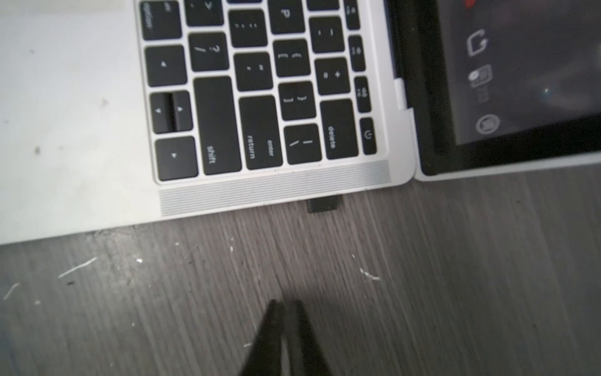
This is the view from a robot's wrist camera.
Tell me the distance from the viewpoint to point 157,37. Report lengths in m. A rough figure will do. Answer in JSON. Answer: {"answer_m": 0.09}
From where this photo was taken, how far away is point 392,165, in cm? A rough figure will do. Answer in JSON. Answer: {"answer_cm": 10}
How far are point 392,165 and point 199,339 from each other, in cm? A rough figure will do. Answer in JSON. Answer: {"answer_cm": 12}
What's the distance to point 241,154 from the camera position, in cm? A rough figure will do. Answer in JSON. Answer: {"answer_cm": 9}
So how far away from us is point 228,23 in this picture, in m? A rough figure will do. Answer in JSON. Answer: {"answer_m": 0.09}
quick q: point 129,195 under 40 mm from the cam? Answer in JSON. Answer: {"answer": false}
